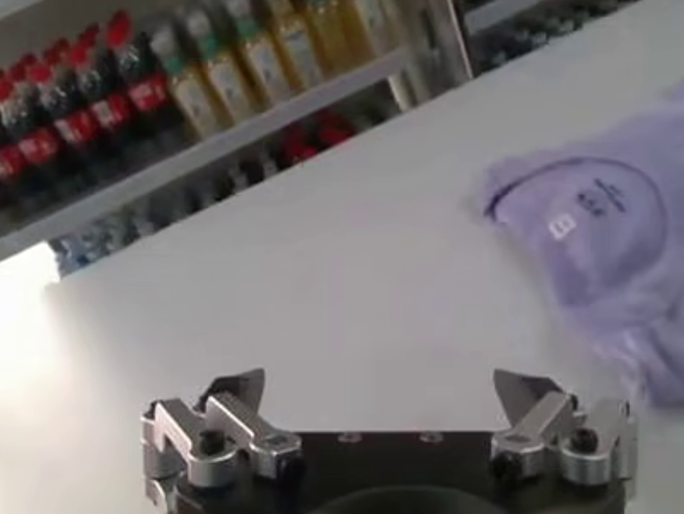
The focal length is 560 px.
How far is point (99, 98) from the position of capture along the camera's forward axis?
0.982 meters

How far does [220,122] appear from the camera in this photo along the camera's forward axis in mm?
1054

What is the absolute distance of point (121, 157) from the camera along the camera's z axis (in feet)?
3.441

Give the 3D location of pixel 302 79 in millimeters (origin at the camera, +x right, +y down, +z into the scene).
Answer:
(-74, -334, 1053)

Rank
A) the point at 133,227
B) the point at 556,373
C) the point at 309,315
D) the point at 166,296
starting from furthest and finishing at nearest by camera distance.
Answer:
the point at 133,227, the point at 166,296, the point at 309,315, the point at 556,373

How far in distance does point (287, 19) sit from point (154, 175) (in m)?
0.375

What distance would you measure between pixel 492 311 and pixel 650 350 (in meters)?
0.086

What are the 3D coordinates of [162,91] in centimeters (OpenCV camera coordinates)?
(-32.3, -29.8, 100.7)

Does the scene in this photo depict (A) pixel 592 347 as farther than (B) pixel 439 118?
No

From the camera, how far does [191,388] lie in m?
0.347

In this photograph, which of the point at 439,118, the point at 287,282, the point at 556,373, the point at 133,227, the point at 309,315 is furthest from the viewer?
the point at 133,227

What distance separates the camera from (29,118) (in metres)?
0.971

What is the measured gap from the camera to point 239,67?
1.037 m

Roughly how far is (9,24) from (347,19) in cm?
74.2

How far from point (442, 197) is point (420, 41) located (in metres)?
0.700

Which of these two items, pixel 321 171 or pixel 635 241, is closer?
pixel 635 241

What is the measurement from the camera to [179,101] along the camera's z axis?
3.346ft

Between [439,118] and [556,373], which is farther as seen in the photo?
[439,118]

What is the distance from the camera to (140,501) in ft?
0.950

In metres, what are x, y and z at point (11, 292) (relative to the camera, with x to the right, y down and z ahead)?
(-1.009, 0.108, 1.711)

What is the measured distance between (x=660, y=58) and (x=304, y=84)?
2.310 ft

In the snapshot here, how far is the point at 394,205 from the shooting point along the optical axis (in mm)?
432

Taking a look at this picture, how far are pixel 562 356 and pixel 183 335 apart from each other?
0.835 ft
